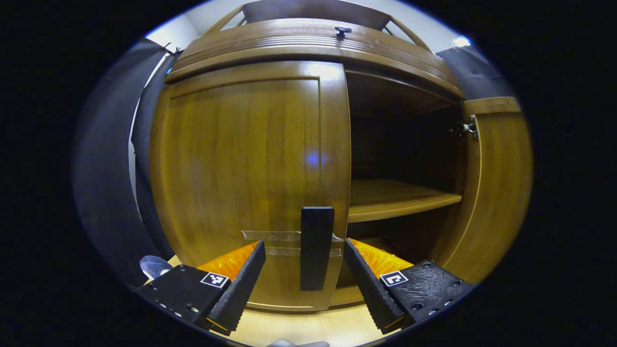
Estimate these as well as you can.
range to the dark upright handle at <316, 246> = 14.1 cm
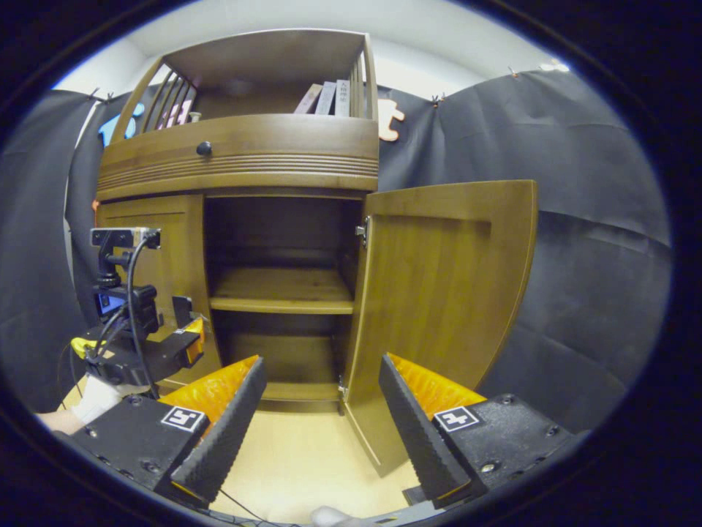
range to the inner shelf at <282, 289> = 46.4 cm
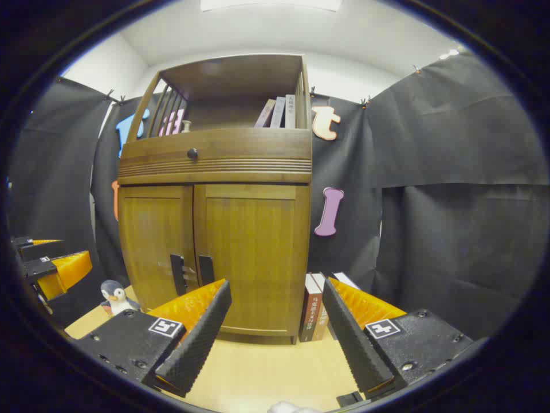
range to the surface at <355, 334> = 6.5 cm
